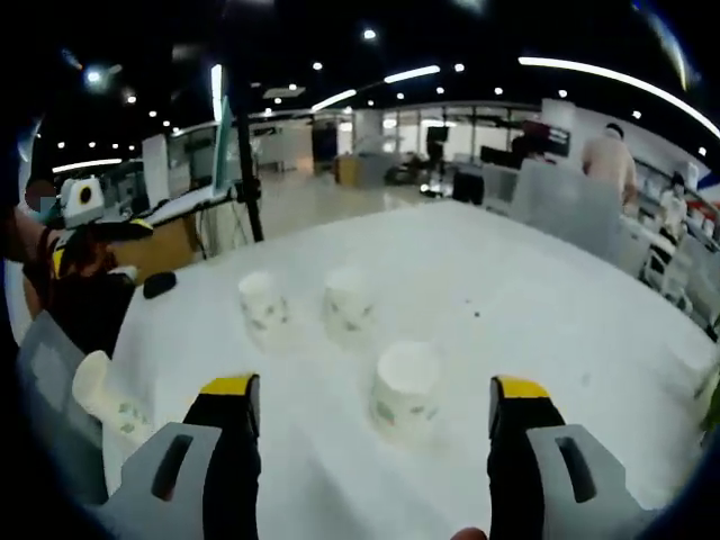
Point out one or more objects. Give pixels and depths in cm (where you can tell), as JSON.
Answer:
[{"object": "black pole", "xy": [242, 146], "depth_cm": 53.7}, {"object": "white table", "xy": [563, 304], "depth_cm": 34.1}, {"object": "tilted cup", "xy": [107, 399]}]

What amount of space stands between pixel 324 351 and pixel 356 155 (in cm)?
513.0

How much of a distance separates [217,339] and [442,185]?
5276mm

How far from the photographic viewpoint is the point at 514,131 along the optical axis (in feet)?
12.953

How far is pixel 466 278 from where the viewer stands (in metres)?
0.424

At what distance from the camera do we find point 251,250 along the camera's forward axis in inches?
21.21

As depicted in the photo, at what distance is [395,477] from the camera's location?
146mm

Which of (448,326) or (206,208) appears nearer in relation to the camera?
(448,326)

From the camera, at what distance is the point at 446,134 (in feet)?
12.271

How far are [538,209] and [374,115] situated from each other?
5.582 meters

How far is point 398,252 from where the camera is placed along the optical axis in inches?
20.25

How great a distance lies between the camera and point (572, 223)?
61.1cm

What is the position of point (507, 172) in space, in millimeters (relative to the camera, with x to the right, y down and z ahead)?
(1086, -811, 1573)

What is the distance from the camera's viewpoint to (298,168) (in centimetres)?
546.8

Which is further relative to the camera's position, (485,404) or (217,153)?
(217,153)

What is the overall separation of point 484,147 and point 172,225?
508.7 cm

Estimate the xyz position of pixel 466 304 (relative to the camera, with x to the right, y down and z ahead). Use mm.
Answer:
(147, 48, 354)

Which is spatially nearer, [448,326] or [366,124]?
[448,326]
